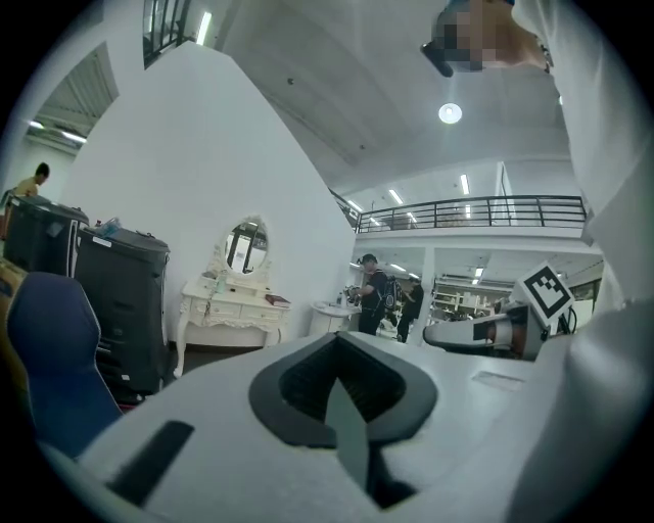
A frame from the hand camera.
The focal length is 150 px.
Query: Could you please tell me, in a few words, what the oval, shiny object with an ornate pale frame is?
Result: A vanity mirror
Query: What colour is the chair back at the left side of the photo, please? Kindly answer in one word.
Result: Blue
Query: am i right that the spot at pixel (x=384, y=169) is further from camera than the dressing table near (x=234, y=311)
True or false?
Result: True.
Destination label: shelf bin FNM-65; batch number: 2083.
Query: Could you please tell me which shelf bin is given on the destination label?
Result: The destination label gives shelf bin FNM-65.
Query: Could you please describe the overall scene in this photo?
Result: This is a wide-angle view of a large, bright indoor space with white walls, a high ceiling and a railed upper level. Furniture and large dark cases stand along the wall on the left, and a few people are in the background. A pale surface with a dark gripper-like part fills the foreground.
Query: Looking at this photo, what's the depth of the spot at pixel (x=211, y=174)? I need it in m. Number only.
Result: 1.20
